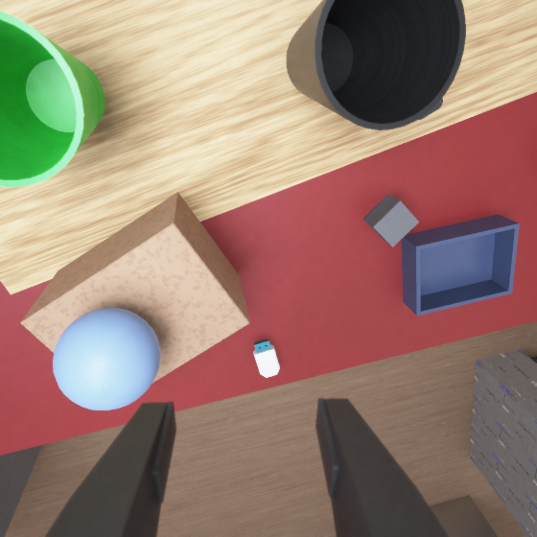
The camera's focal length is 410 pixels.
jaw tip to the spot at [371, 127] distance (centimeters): 14.9
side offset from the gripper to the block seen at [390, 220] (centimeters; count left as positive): -11.3
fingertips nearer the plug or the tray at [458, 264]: plug
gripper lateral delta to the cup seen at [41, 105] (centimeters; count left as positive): +13.1
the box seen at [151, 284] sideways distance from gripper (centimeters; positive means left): +5.9
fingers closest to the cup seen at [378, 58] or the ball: ball
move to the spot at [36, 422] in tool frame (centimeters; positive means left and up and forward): [+19.3, -20.4, +19.6]
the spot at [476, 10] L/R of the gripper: right
